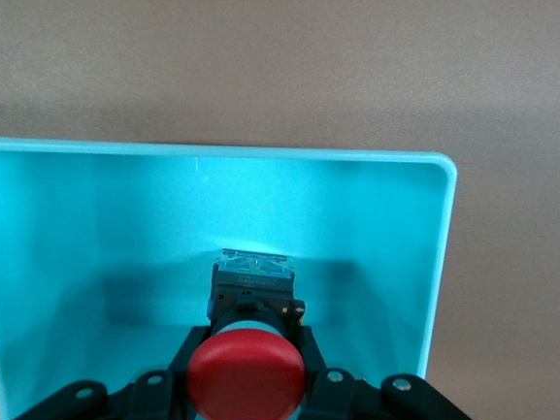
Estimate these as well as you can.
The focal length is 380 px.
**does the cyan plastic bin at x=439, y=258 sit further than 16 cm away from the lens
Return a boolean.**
False

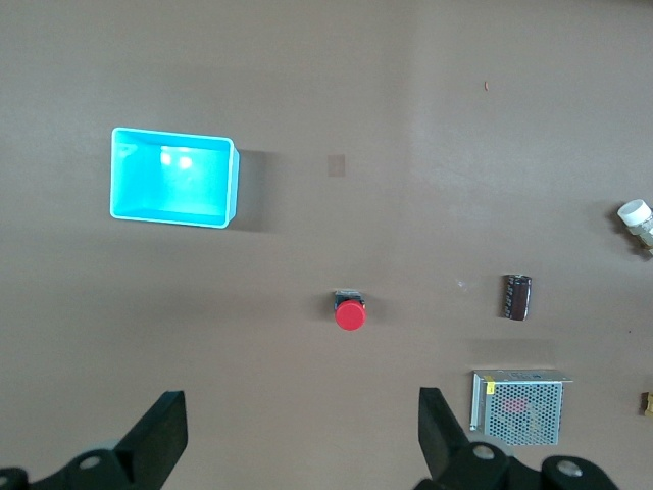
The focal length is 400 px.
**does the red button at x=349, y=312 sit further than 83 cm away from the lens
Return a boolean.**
False

